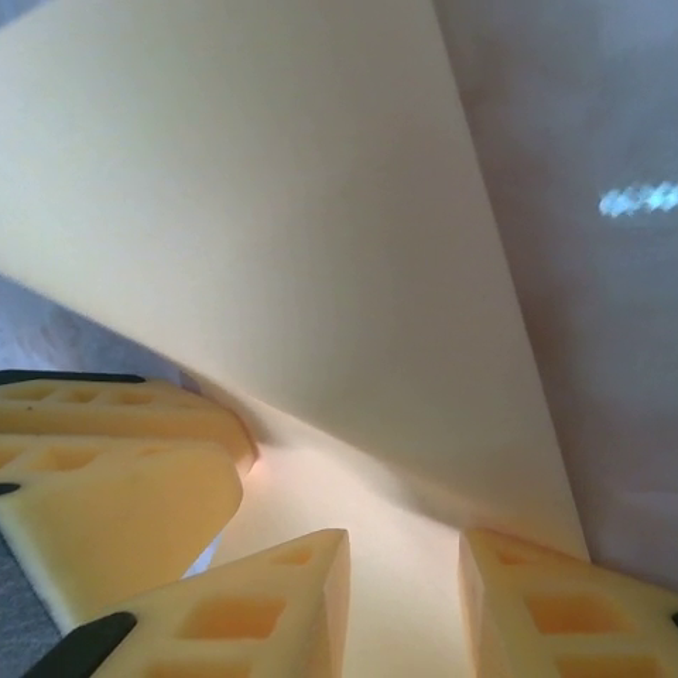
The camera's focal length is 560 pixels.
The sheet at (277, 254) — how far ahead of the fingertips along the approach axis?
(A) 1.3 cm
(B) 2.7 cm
B
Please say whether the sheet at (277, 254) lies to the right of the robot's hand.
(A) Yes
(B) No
B
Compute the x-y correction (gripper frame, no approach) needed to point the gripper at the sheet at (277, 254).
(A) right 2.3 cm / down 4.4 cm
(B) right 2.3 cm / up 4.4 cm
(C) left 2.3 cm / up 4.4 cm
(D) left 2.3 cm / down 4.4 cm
C
